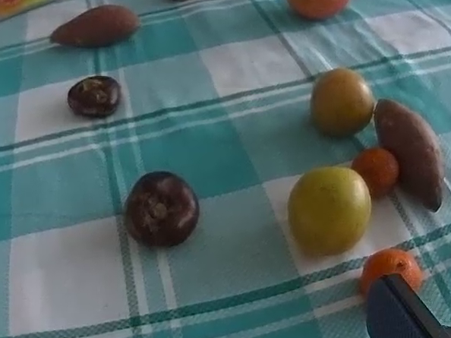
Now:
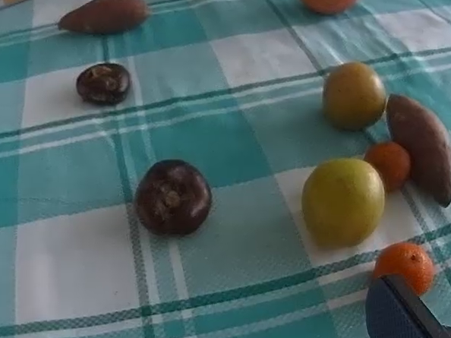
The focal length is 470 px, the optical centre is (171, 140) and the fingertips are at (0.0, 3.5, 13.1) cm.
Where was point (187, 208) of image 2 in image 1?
[175, 219]
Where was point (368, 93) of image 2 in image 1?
[356, 99]
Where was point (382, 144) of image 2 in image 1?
[370, 150]
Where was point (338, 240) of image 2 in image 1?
[323, 248]
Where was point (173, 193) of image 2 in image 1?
[161, 205]
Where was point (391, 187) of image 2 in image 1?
[378, 194]
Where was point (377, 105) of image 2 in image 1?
[365, 111]
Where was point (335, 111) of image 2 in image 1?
[322, 118]
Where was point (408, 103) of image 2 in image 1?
[396, 108]
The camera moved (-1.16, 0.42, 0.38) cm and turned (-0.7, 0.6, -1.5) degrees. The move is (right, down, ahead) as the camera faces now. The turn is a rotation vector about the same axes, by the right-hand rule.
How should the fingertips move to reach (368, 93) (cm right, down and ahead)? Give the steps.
Match in image 1: (356, 99)
Lens distortion: too large to triangulate
Depth by eye ≈ 30.8 cm
Right of the camera ≈ 13.8 cm
Down from the camera ≈ -3.4 cm
From the fingertips = (right, down, depth) - fingertips = (13.8, -3.4, 30.8) - (0.0, 3.5, 13.1) = (13.8, -6.9, 17.7) cm
Would closing now pinch that exact spot? no
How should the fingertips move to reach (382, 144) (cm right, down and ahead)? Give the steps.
Match in image 1: (370, 150)
Lens distortion: too large to triangulate
Depth by eye ≈ 28.5 cm
Right of the camera ≈ 13.7 cm
Down from the camera ≈ 0.2 cm
From the fingertips = (right, down, depth) - fingertips = (13.7, 0.2, 28.5) - (0.0, 3.5, 13.1) = (13.7, -3.3, 15.4) cm
Would closing now pinch that exact spot? no
